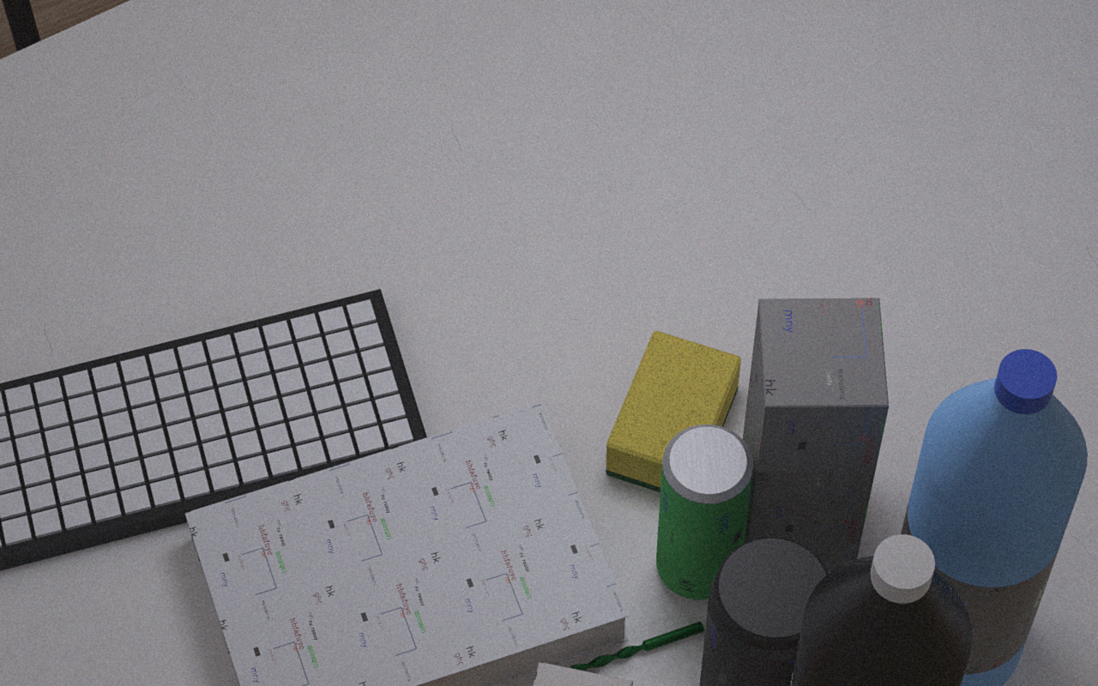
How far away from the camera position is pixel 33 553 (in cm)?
159.2

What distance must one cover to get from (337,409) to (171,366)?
0.11 m

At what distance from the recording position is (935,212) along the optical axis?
5.713ft

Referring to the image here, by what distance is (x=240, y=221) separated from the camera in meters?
1.74

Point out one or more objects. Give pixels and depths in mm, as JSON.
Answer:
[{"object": "can", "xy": [701, 507], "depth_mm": 1479}, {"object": "sponge", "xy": [668, 404], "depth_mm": 1615}]

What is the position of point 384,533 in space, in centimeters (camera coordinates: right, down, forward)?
(-10.1, 11.8, 157.3)

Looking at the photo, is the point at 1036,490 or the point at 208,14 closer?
the point at 1036,490

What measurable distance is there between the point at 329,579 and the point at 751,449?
0.882ft

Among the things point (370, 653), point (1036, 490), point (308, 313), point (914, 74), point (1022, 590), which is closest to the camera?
point (1036, 490)

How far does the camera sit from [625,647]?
5.128ft

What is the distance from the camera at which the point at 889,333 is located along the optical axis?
168.9 cm

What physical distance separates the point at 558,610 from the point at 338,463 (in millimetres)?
182

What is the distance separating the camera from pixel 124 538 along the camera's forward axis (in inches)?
63.43

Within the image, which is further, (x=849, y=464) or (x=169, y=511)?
(x=169, y=511)

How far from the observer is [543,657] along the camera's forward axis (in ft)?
5.09

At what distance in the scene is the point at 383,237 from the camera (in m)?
1.73

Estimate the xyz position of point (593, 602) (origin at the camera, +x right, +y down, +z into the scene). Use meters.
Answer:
(0.027, 0.158, 1.547)

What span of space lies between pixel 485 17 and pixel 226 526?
0.46 metres
